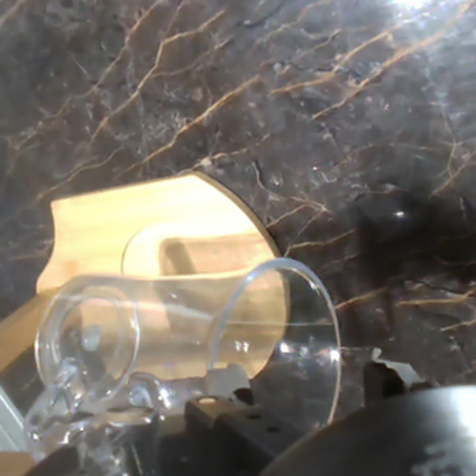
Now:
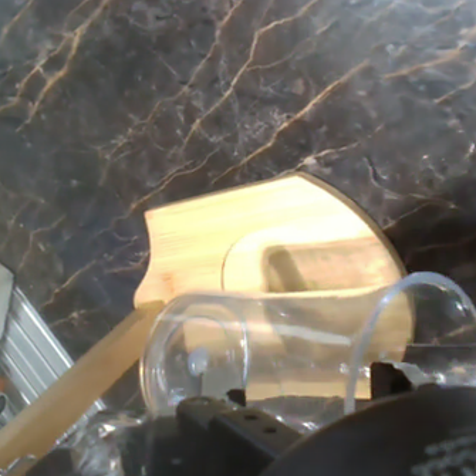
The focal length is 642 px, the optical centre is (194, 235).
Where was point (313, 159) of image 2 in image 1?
[208, 161]
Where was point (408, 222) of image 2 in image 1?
[287, 221]
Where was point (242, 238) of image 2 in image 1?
[142, 230]
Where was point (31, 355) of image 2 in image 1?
out of view
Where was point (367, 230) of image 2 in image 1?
[252, 227]
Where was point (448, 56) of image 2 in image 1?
[325, 77]
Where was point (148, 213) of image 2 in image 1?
[54, 203]
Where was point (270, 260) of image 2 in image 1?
[167, 252]
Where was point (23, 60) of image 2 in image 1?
out of view
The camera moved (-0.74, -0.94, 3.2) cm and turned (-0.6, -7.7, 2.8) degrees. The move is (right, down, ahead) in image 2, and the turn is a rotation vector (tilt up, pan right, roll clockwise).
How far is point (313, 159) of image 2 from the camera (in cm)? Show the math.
Same point in image 1: (208, 161)
Lens distortion: small
Corrected for the turn = (208, 161) rotated by (0.6, 7.7, -2.8) degrees = (291, 151)
Parallax in x = 291 − 313 = -22 px
Pixels from centre = 291 − 194 = 97 px
Depth = (focal length × move right − pixels from centre × move ahead) / parallax = (642 × (-0.74) − 97 × 3.2) / (-22) = (-475.08 − 310.4) / (-22) = -785.48 / (-22) = 35.7 cm
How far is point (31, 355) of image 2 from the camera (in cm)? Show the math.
Same point in image 1: out of view, so can't triangulate
Depth by eye ≈ 59.1 cm
